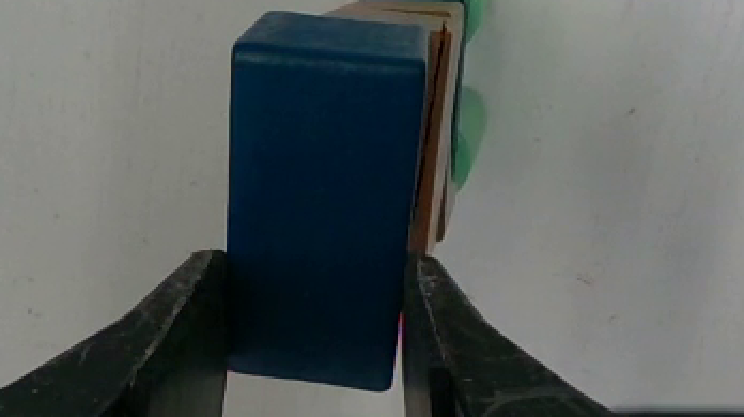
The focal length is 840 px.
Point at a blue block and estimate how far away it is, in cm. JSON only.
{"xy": [328, 93], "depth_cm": 12.9}
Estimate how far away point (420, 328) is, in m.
0.120
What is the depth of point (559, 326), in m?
0.329
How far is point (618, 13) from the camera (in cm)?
29.1
